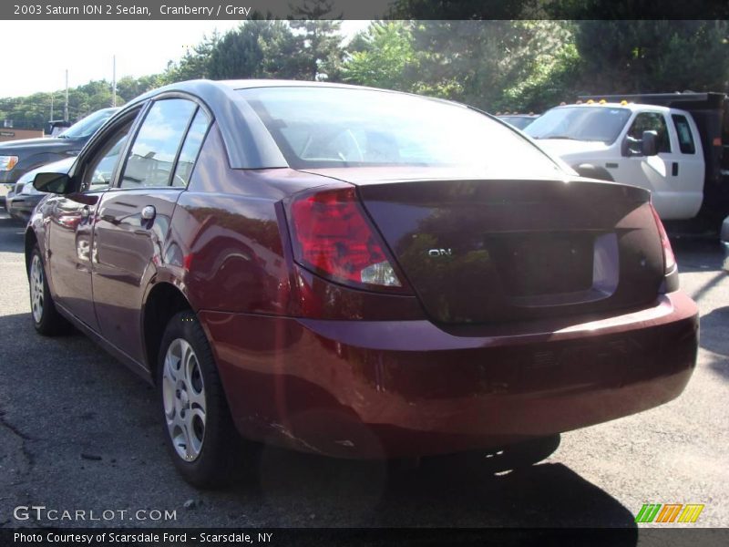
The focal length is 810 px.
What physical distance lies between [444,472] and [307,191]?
138cm

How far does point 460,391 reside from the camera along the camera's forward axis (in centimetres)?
248

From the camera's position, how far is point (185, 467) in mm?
3129

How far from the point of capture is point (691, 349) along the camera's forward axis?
2982mm

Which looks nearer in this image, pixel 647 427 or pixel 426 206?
pixel 426 206

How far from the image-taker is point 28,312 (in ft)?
20.7

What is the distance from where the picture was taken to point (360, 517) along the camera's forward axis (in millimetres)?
2926

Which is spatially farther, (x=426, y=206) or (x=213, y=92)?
(x=213, y=92)

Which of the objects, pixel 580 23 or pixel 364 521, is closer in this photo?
pixel 364 521

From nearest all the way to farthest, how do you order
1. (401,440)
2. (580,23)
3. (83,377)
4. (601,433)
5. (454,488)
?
(401,440), (454,488), (601,433), (83,377), (580,23)

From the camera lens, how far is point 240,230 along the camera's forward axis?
2812 mm

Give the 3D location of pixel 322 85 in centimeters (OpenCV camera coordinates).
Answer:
(-20, -90, 386)

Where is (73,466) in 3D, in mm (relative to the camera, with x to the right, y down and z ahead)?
(-1199, 794, 3340)

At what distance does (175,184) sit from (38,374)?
186 cm

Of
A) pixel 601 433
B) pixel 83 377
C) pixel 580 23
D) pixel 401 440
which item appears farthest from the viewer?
pixel 580 23

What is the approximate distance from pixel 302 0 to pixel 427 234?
6705cm

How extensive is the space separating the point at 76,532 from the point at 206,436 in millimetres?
537

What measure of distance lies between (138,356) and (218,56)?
62.9m

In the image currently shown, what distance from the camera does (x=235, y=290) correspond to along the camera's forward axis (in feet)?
9.08

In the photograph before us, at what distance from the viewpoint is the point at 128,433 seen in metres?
3.73

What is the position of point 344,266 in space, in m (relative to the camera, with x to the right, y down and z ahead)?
(-0.06, -0.02, 2.52)

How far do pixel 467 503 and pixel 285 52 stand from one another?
64.4 m

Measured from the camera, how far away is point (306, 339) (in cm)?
252
